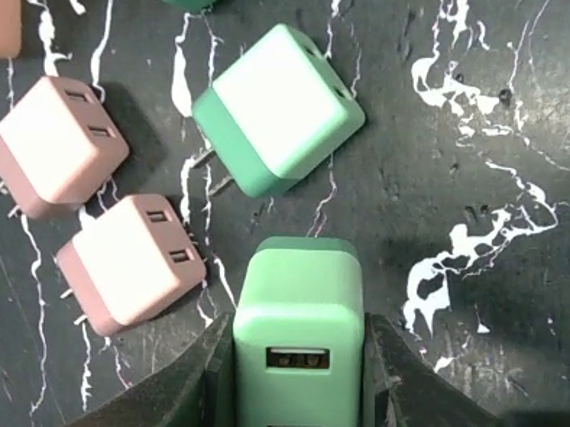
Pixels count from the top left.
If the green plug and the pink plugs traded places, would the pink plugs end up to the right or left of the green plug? right
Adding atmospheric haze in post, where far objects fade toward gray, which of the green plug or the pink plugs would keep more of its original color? the green plug
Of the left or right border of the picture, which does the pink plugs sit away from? right
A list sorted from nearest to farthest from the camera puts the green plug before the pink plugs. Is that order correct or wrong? correct
